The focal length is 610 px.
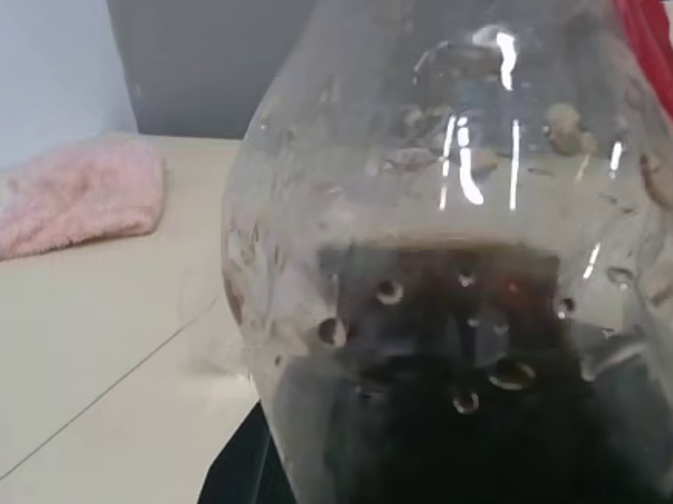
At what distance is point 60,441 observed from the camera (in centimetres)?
26.7

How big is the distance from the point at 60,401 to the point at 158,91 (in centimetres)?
59.8

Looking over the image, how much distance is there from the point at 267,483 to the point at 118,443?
21.9 centimetres

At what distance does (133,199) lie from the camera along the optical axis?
48.2cm

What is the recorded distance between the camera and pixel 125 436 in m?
0.264

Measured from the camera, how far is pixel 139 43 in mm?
793

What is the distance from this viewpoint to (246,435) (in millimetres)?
76

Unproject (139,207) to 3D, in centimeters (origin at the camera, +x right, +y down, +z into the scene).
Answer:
(-14.6, -3.3, 47.4)

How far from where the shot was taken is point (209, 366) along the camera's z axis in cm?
30.2

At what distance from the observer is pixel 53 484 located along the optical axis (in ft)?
0.797

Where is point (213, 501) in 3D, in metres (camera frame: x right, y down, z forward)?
(-0.013, 0.027, 0.066)

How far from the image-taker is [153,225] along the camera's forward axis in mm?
470

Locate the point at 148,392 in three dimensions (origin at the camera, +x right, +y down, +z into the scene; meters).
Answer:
(-0.087, 0.066, 0.290)

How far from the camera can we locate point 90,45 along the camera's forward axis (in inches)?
31.10
